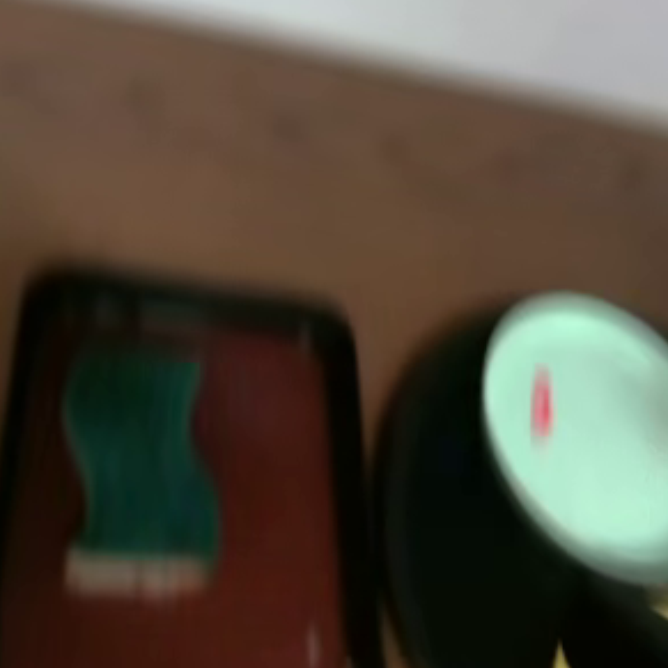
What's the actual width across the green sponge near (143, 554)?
2.6 in.
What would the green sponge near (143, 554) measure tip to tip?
5.4 in.
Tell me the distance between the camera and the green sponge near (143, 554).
14.7 in.
